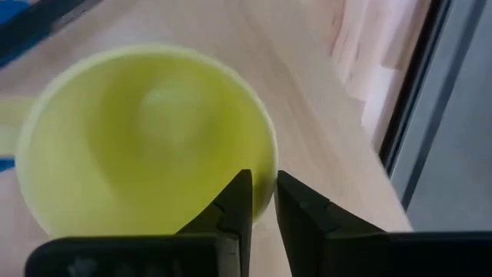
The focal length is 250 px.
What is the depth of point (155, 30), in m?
0.16
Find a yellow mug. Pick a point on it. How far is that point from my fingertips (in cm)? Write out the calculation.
Where the fingertips would meet: pixel (269, 181), depth ≈ 10.9 cm
Yellow mug: pixel (146, 138), depth ≈ 13.7 cm
Forward = object depth - fingertip depth = 13.7 - 10.9 = 2.8 cm
Right of the fingertips ≈ -6.5 cm
Down from the fingertips ≈ -1.8 cm
Straight-line distance = √(forward² + right² + down²) = √(2.8² + (-6.5)² + (-1.8)²) = 7.3 cm
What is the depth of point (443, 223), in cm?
177.1
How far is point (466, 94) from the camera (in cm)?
149.8
